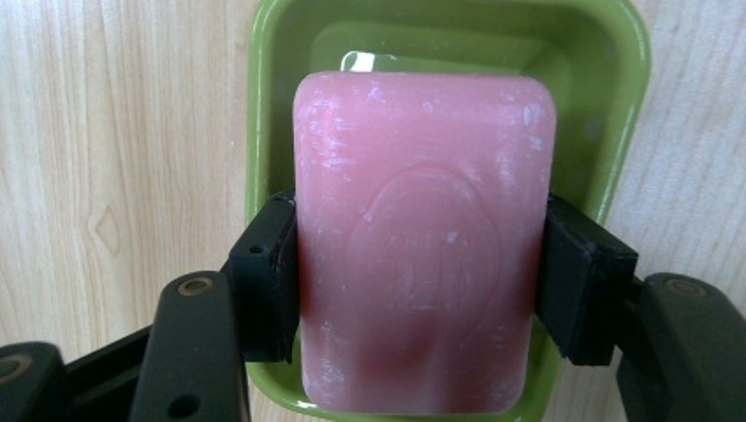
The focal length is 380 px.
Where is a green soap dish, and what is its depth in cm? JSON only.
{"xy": [570, 43], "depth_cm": 9.3}
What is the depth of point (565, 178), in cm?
9.6
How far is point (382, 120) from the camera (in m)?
0.067
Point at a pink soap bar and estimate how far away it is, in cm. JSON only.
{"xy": [423, 146], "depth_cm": 6.8}
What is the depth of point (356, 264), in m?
0.074
